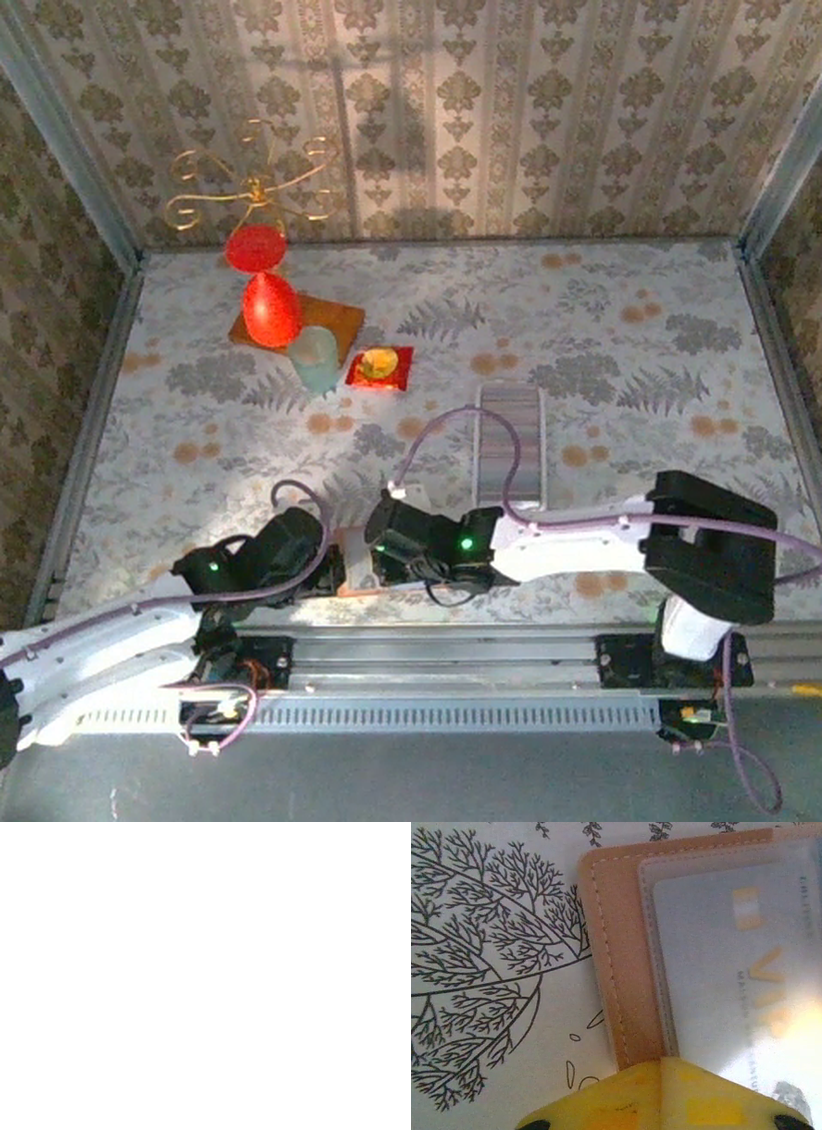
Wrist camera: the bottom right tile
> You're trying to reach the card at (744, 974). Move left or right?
right
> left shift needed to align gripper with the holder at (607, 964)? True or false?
true
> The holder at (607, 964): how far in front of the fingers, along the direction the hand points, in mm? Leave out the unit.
8
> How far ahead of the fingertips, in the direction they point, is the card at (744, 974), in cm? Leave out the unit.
1.6
